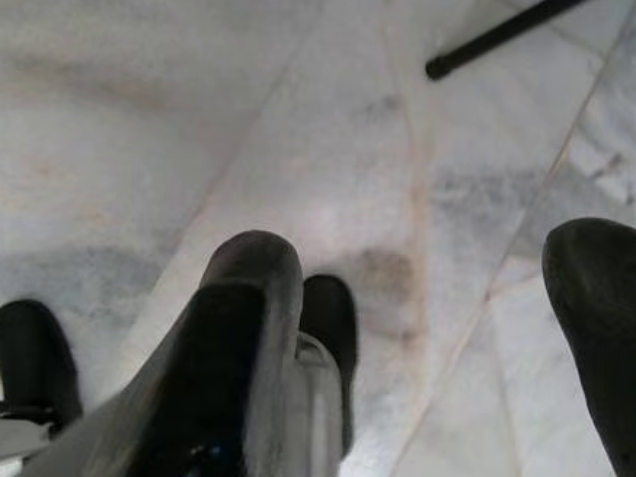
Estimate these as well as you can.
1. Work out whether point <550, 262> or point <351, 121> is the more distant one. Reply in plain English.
Comparing point <550, 262> with point <351, 121>, the object at greater depth is point <351, 121>.
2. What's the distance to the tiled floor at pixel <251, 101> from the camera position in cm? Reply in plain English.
The distance between the camera and the tiled floor at pixel <251, 101> comes out to 64.6 cm.
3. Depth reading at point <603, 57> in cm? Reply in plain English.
Point <603, 57> appears at a camera distance of 65.0 cm.
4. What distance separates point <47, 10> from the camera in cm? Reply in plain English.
In this image, the depth of point <47, 10> is roughly 65.3 cm.
